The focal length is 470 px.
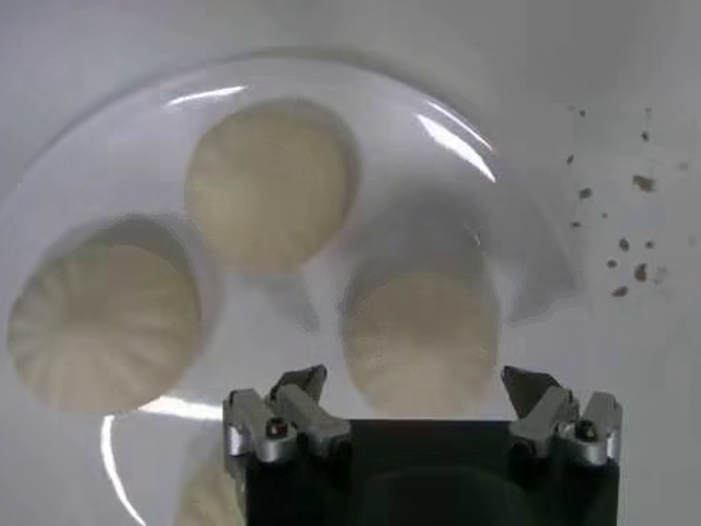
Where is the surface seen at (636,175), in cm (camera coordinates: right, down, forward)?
(17.6, -5.4, 27.2)

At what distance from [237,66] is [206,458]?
20.4cm

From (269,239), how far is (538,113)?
6.91 inches

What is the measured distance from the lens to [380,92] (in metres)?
0.242

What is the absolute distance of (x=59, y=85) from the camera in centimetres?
26.5

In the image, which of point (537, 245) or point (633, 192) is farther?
point (633, 192)

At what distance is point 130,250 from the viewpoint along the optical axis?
0.248m

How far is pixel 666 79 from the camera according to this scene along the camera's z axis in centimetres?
27.5

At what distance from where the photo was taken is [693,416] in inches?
10.51

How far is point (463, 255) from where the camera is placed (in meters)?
0.258

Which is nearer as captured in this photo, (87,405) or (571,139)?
(87,405)

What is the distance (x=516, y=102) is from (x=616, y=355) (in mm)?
164

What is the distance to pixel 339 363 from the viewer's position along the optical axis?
0.260 metres

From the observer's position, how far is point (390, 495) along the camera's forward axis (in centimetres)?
12.8

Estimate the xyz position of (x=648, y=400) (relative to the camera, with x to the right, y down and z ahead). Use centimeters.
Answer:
(18.2, 8.4, 26.7)

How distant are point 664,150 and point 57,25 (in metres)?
0.358
